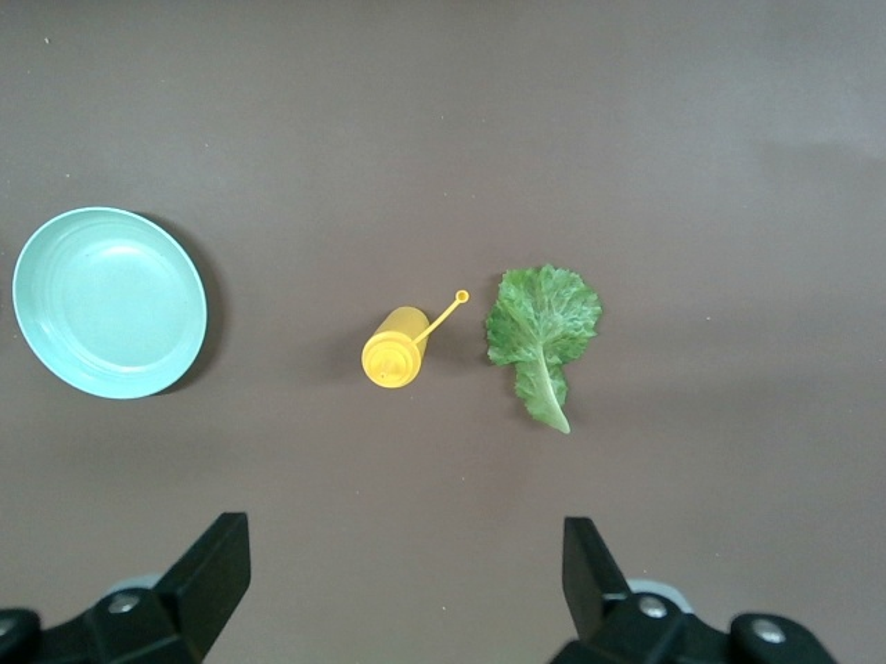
To drag the yellow squeeze bottle at (395, 349) away from the green lettuce leaf, should I pull it rightward in the picture? Return JSON.
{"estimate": "no"}
When pixel columns are numbered from the left, which object has the smaller column index, the yellow squeeze bottle at (395, 349) or the green lettuce leaf? Return JSON.
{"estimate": "the yellow squeeze bottle"}
